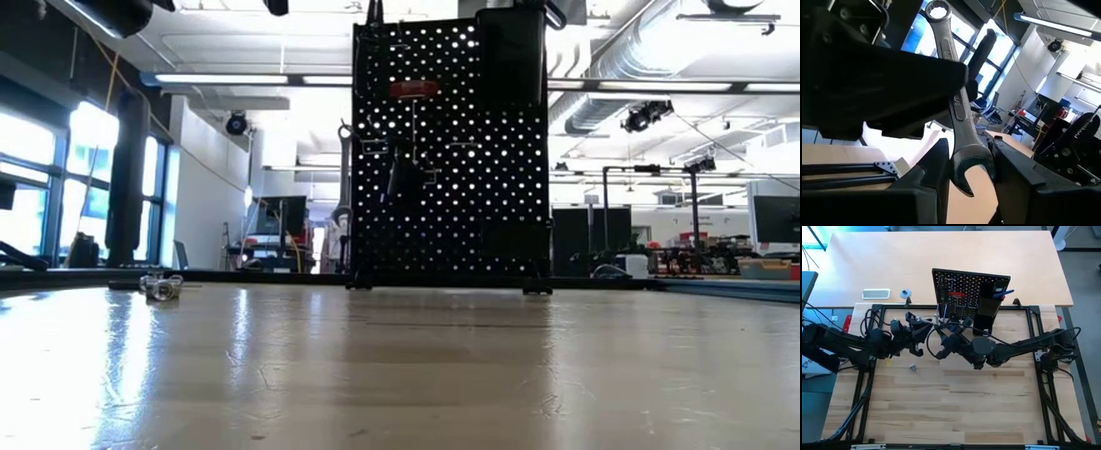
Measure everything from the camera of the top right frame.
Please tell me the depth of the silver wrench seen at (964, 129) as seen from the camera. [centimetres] Looks like 9.5 centimetres.
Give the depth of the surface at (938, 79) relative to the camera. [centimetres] It's roughly 9.4 centimetres from the lens.
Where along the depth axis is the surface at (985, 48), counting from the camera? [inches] Looks like 76.4 inches.
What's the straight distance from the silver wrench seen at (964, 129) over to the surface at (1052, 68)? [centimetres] Around 567.5 centimetres.
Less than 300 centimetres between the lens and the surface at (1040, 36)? No.
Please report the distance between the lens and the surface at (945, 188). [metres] Close to 0.080 metres.
